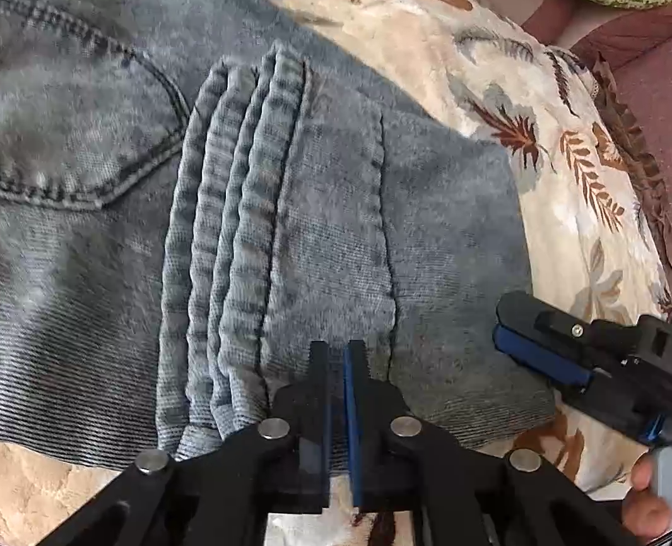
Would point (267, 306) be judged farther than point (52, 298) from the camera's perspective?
Yes

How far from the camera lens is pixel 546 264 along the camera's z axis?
0.25 metres

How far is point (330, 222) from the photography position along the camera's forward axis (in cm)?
14.6

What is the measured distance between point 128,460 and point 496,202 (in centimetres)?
21.7

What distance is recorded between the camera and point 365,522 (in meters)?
0.14

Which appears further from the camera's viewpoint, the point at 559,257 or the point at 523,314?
the point at 559,257

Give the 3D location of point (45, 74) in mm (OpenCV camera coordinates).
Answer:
(-119, -79, 109)

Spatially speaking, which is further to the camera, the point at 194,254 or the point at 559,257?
the point at 559,257

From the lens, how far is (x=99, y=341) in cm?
9.5

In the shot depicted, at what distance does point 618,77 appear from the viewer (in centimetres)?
59.5

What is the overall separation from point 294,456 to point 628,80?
0.93 meters

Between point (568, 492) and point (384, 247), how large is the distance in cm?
11.8

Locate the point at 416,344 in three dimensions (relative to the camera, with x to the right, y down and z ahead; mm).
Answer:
(32, 28, 149)

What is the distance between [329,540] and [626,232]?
1.595 feet

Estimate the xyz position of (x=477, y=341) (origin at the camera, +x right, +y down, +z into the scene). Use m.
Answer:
(0.063, 0.031, 0.164)

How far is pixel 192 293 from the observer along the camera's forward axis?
118 mm

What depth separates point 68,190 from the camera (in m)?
0.10

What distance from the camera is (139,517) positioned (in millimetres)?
51

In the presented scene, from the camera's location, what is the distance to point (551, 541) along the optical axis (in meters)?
0.04

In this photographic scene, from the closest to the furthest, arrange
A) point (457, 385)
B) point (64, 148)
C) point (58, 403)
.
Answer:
point (58, 403)
point (64, 148)
point (457, 385)

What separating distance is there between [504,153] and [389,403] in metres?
0.20

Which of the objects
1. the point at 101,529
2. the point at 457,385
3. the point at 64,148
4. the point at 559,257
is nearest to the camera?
the point at 101,529

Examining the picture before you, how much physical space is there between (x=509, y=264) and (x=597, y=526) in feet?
0.54
